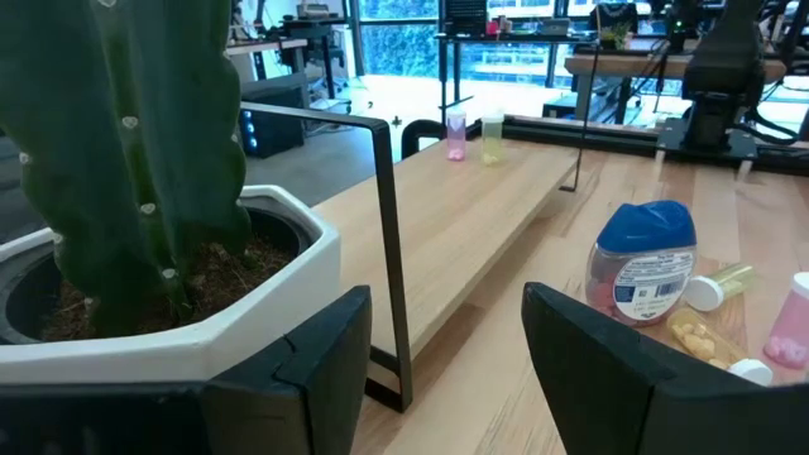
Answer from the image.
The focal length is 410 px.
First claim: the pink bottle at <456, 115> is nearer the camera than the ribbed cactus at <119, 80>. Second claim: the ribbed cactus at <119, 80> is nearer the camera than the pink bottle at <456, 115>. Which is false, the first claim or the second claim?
the first claim
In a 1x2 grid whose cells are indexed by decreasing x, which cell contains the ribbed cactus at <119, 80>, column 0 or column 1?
column 1
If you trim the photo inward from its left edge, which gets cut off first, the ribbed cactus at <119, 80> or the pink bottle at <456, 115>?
the ribbed cactus
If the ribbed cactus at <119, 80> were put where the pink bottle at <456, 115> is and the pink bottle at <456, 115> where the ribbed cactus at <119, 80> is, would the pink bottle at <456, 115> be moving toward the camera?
yes
